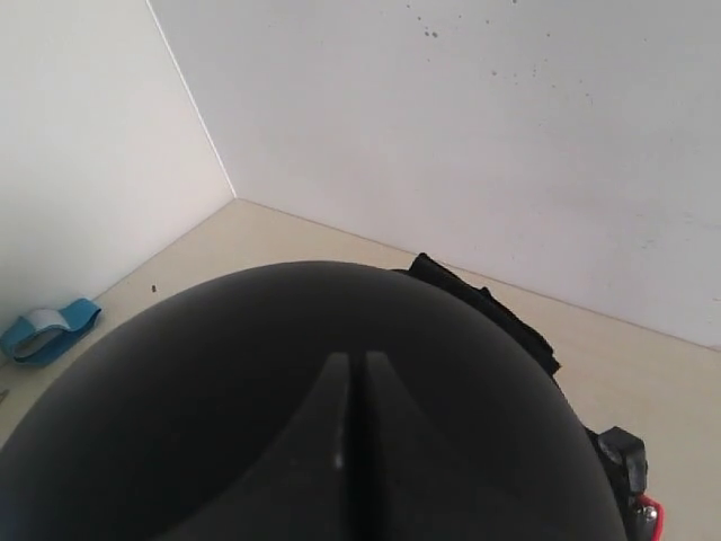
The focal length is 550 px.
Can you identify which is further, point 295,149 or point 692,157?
point 295,149

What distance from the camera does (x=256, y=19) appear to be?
64.8 centimetres

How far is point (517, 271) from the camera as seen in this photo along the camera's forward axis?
65.6 centimetres

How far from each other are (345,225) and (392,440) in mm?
727

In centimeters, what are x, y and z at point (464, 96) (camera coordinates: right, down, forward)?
(10.4, -14.8, 54.6)

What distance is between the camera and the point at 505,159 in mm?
566

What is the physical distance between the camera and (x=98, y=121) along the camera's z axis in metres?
0.733

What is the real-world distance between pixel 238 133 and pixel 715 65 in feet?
1.980

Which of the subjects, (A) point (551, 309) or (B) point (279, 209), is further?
(B) point (279, 209)

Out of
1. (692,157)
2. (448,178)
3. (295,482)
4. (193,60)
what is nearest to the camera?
(295,482)

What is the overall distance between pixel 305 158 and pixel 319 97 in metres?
0.111

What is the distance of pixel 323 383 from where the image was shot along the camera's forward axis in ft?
0.330

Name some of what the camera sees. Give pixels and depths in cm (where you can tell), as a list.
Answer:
- blue-and-white band (44, 330)
- white wall (507, 135): 54.7 cm
- beige tabletop (258, 231): 86.7 cm

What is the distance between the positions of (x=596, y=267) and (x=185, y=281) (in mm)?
541

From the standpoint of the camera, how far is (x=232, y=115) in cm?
79.9

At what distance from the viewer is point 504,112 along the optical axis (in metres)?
0.534

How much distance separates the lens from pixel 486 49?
0.505m

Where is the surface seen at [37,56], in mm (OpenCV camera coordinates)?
(-377, -224, 658)
